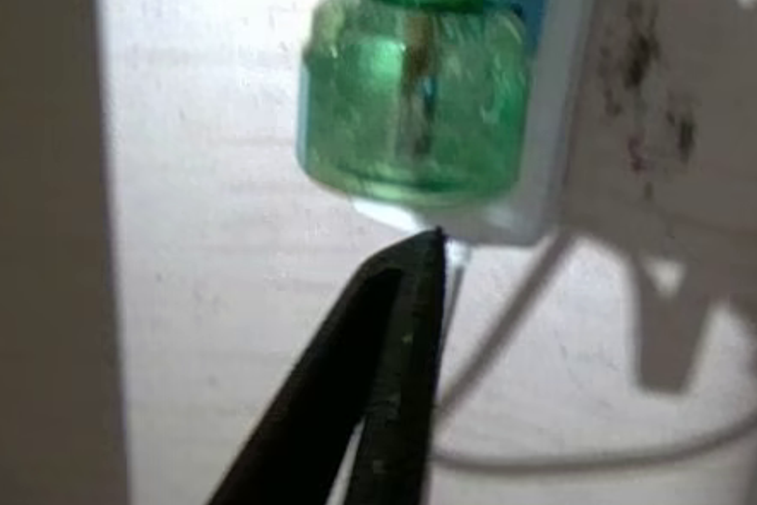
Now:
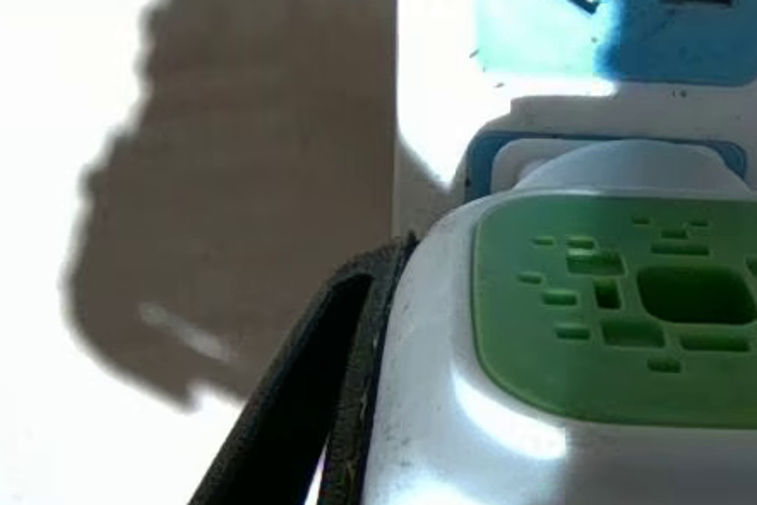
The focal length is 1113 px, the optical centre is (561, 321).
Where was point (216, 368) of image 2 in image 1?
out of view
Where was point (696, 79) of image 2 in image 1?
out of view
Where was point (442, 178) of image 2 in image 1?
out of view
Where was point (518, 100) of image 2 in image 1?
out of view
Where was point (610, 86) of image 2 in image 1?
out of view
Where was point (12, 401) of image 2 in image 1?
out of view
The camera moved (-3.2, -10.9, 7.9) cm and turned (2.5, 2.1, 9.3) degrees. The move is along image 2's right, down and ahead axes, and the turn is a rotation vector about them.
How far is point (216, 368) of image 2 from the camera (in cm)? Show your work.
Match in image 1: out of view, so can't triangulate
Depth by eye ≈ 20.1 cm
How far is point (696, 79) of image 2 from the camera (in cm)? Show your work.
Match in image 1: out of view, so can't triangulate
Depth by eye ≈ 13.8 cm
